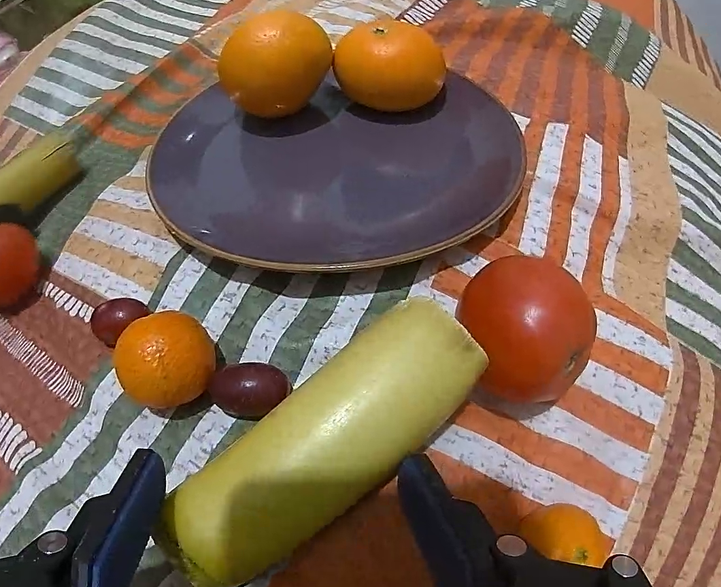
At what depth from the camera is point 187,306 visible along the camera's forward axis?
0.163 m

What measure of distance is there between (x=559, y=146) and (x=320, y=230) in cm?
14.4

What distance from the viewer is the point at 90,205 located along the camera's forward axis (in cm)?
20.2

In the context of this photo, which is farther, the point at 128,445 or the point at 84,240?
the point at 84,240

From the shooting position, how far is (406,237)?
0.163m

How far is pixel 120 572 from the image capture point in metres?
0.059

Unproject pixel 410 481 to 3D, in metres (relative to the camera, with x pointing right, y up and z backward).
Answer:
(0.014, -0.046, -0.097)

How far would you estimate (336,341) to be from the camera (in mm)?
153

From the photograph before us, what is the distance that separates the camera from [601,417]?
138 millimetres

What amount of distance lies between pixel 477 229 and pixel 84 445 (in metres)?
0.173

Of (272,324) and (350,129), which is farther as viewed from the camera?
(350,129)

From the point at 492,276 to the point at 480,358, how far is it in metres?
0.026

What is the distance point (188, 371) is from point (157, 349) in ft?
0.041

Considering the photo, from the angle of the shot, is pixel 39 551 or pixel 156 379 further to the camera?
pixel 156 379

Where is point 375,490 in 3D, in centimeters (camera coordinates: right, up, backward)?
(0.7, -6.2, -12.3)

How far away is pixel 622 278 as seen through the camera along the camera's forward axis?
0.582 ft

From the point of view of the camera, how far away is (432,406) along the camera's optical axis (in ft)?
0.375

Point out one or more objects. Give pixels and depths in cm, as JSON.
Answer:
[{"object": "large tomato", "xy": [527, 329], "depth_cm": 11.6}, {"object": "small tomato", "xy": [3, 264], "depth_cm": 15.3}, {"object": "purple plate", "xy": [340, 193], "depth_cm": 19.2}, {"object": "mandarin", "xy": [164, 359], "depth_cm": 12.4}]
